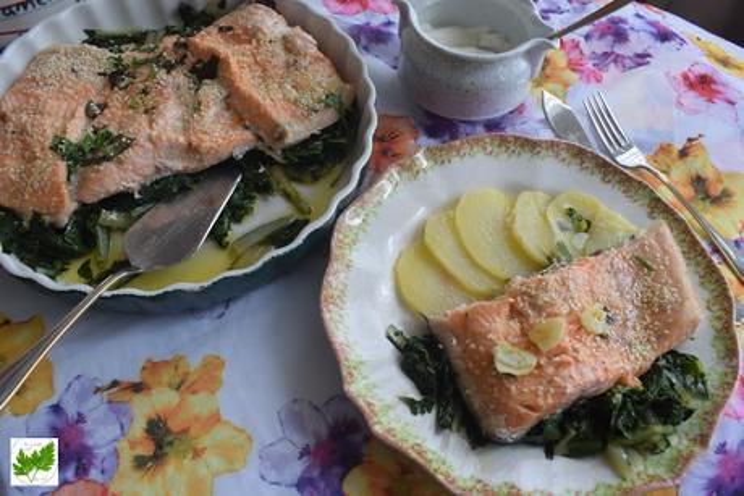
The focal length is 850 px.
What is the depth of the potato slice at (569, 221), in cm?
59.2
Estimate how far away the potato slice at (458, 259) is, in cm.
56.5
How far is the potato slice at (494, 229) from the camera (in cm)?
57.5
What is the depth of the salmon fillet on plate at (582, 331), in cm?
52.6
